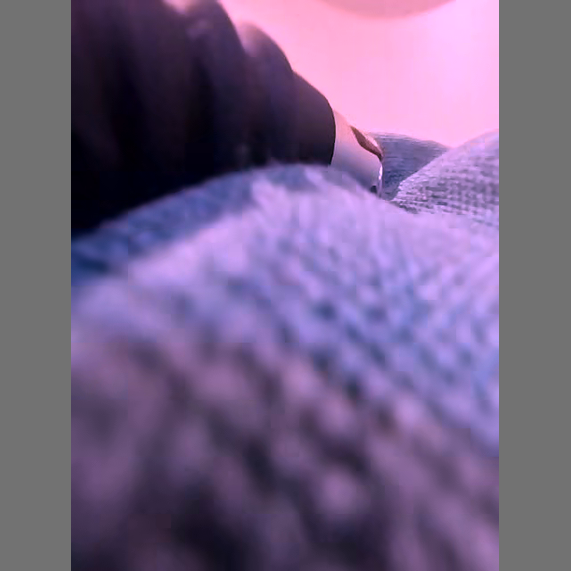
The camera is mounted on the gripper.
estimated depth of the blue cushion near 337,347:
60 mm
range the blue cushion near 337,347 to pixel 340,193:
40 mm
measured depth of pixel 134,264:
61 mm
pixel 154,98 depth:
70 mm
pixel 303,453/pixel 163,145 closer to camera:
Pixel 303,453
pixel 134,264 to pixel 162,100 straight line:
39 mm
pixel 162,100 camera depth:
63 mm
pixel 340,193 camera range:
72 mm
